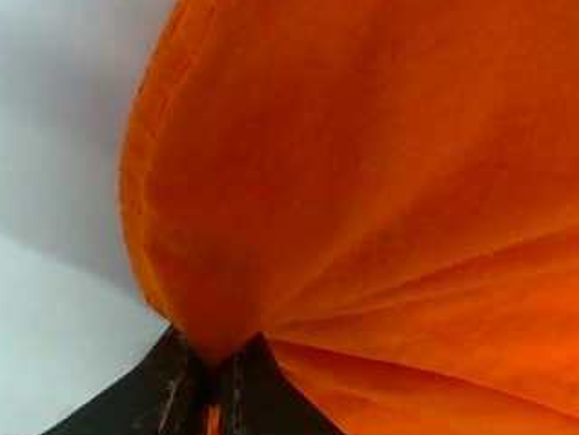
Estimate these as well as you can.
In terms of distance from the camera, does the cloth at (483, 117) exceed the spot at (328, 428)? True or false?

true

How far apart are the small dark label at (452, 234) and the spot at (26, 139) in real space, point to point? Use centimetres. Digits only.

no small dark label in view

